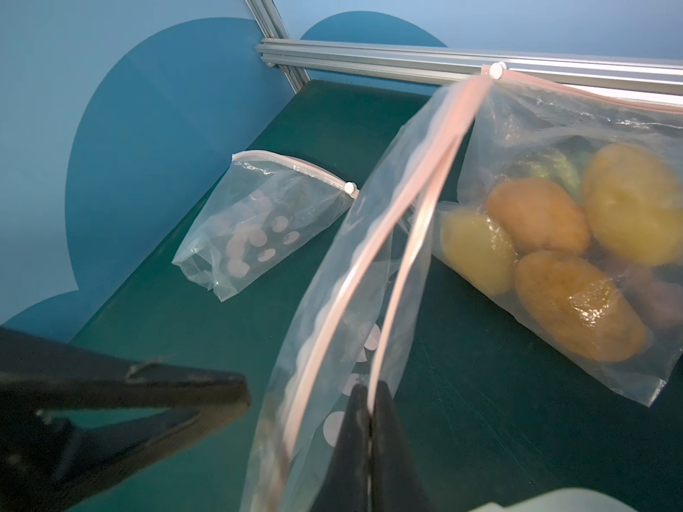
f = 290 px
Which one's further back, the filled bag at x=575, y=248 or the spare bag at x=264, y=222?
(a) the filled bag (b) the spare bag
(b) the spare bag
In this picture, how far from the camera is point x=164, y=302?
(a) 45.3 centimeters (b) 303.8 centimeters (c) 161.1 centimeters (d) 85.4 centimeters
(a) 45.3 centimeters
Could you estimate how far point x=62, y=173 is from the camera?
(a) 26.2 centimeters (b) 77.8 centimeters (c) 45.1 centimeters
(c) 45.1 centimeters
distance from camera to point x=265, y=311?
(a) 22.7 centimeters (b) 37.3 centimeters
(b) 37.3 centimeters
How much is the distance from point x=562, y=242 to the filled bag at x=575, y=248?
0.9 centimeters
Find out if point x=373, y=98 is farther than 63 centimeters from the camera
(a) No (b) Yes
(a) No
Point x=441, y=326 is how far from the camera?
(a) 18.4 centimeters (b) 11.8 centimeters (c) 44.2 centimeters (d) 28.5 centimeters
(d) 28.5 centimeters
